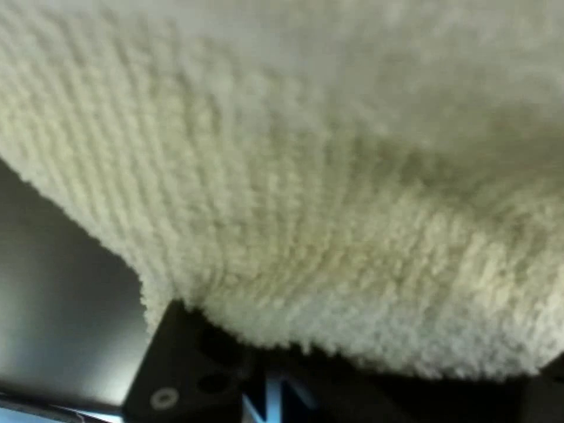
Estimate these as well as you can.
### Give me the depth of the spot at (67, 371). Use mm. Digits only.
275

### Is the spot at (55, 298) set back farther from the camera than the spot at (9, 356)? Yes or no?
No

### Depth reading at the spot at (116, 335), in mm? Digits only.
226

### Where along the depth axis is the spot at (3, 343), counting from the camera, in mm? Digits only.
253

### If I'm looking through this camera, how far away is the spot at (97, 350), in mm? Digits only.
244

